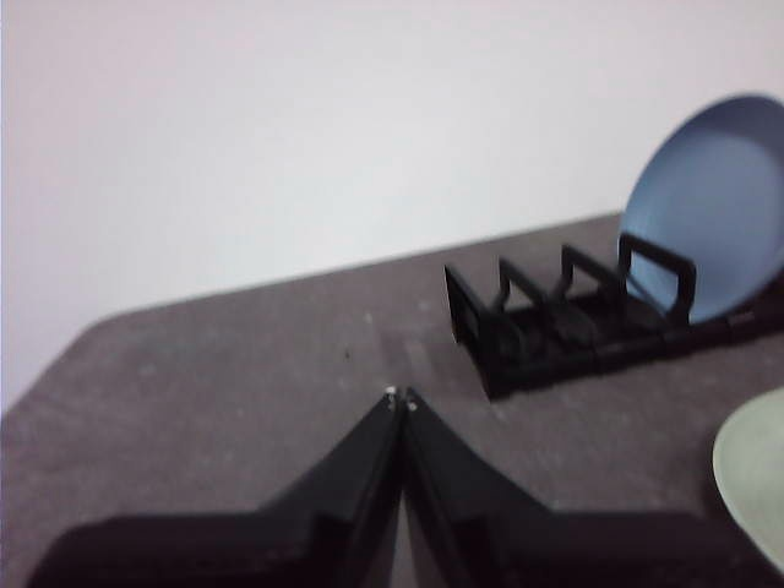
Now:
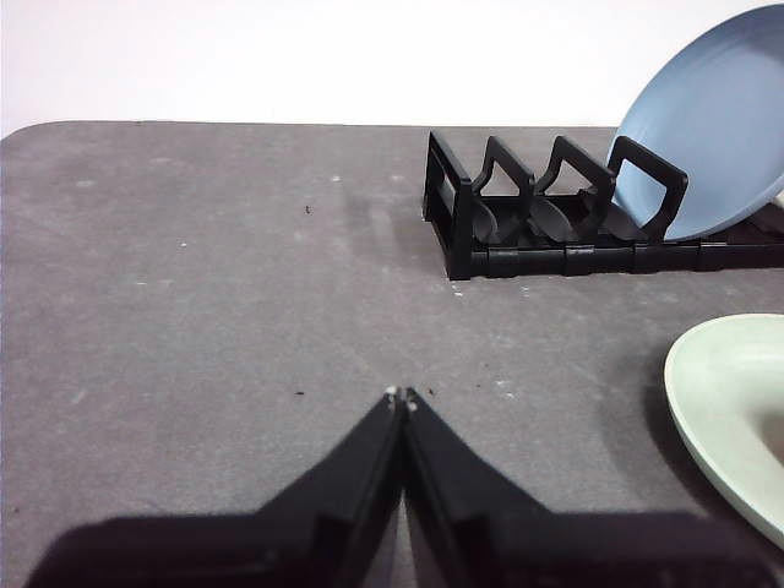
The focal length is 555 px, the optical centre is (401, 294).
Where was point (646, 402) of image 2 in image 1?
[704, 499]
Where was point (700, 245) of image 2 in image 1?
[727, 321]
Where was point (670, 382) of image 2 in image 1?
[720, 474]
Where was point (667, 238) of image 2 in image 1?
[692, 321]
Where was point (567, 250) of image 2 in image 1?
[596, 352]
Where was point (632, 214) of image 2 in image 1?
[655, 302]
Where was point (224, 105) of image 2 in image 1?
[261, 270]
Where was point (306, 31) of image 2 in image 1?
[322, 193]
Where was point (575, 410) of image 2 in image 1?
hidden
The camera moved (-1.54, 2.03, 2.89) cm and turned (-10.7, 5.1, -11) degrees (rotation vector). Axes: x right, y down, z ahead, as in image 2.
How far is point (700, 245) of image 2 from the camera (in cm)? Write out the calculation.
In image 1: (727, 321)
Lens distortion: small
With the camera's turn undone = (727, 321) rotated by (10.7, -5.1, 11) degrees = (663, 273)
Shift in x = 663 - 700 = -37 px
Pixels from centre = 663 - 401 = 262 px
Depth = (focal length * move right - pixels from centre * move ahead) / shift = (555 * (-1.54) - 262 * 2.89) / (-37) = (-854.7 - 757.18) / (-37) = -1611.88 / (-37) = 43.6 cm
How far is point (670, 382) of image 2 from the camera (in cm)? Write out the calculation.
In image 1: (720, 474)
Lens distortion: small
With the camera's turn undone = (720, 474) rotated by (10.7, -5.1, 11) degrees = (618, 407)
Shift in x = 618 - 670 = -52 px
Pixels from centre = 618 - 401 = 217 px
Depth = (focal length * move right - pixels from centre * move ahead) / shift = (555 * (-1.54) - 217 * 2.89) / (-52) = (-854.7 - 627.13) / (-52) = -1481.83 / (-52) = 28.5 cm
